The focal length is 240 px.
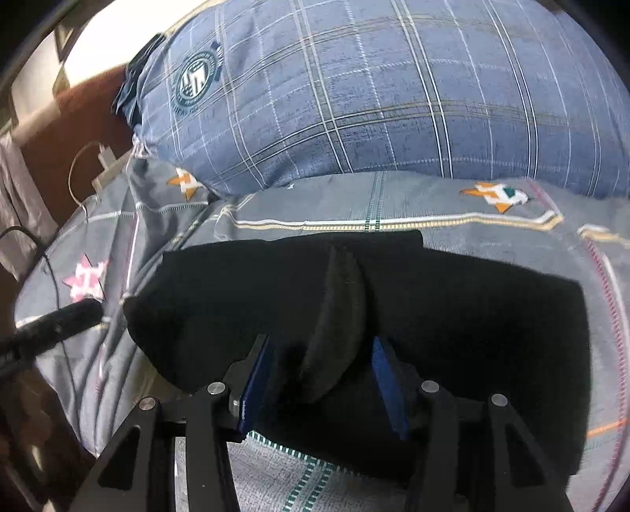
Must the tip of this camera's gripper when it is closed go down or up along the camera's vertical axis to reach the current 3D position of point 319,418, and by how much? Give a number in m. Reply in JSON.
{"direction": "down", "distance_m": 0.039}

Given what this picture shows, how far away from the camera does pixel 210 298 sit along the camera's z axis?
18.5cm

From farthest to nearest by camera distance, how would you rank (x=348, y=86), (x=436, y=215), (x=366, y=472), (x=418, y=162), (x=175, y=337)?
(x=418, y=162) > (x=348, y=86) > (x=436, y=215) > (x=175, y=337) > (x=366, y=472)

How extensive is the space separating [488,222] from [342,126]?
240 mm

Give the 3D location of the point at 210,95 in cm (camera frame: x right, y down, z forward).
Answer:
(-19.7, -33.6, 32.0)

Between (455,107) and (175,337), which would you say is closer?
(175,337)

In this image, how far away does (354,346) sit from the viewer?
0.12 meters

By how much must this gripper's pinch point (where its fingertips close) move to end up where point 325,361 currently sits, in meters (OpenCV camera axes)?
(0.003, 0.009, -0.003)

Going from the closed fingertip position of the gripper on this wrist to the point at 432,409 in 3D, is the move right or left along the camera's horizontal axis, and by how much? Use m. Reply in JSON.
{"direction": "right", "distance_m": 0.035}

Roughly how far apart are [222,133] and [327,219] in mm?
282

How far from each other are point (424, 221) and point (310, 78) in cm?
27.4

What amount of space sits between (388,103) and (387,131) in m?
0.04

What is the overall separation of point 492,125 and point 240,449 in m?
0.45

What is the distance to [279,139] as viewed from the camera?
34.0cm

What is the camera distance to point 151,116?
36.1cm

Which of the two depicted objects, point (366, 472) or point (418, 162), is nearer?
point (366, 472)

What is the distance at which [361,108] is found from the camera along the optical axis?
0.28 meters

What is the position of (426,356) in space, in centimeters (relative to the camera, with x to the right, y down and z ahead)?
(5.7, 4.1, 11.4)

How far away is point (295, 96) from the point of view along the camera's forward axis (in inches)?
11.55

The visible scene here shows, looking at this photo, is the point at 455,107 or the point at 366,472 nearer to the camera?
the point at 366,472

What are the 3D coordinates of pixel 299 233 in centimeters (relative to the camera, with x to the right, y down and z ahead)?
(-1.9, -4.7, 25.5)

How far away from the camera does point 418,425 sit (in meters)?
0.06

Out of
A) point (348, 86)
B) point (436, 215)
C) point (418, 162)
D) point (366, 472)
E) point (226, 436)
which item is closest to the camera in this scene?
point (226, 436)

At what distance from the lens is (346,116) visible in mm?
292

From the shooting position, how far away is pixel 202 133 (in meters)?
0.36

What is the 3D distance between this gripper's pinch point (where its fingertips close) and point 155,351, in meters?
0.16

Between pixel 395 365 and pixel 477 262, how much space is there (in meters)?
0.09
